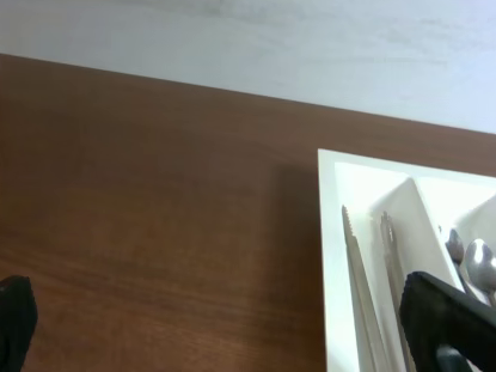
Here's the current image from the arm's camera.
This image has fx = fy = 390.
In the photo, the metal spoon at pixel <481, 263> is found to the right of the gripper.
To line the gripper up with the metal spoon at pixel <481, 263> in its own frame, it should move 22.3 cm to the right and 15.4 cm down.
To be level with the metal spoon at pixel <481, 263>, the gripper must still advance 18.6 cm.
